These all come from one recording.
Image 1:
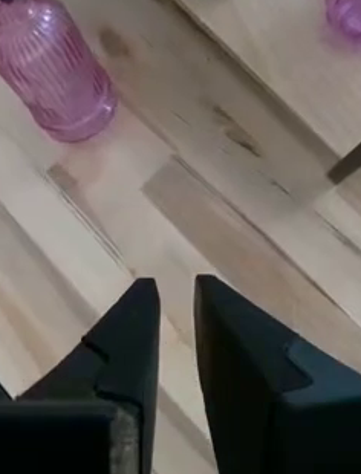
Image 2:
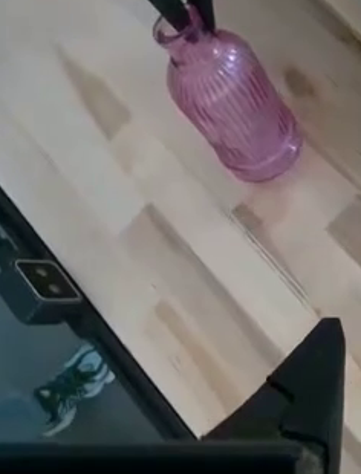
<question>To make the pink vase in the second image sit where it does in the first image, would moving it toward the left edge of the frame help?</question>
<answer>Yes</answer>
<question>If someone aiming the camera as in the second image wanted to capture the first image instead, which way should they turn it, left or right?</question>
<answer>Right</answer>
